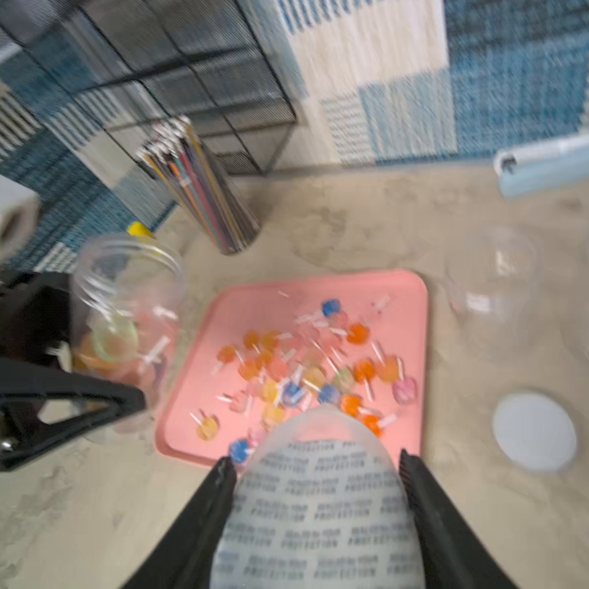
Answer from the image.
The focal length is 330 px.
Input: Do you know how wide the white lid is? Reply in plain English.
Output: About 0.05 meters across.
Input: Which of these two is further from the camera: the pink tray, the white lid? Reply in plain English.
Output: The pink tray, it's more distant.
Input: Tell me the distance between the pink tray at (247, 307) and the white lid at (535, 430). Reply in plain English.
Output: Somewhere around 0.35 meters.
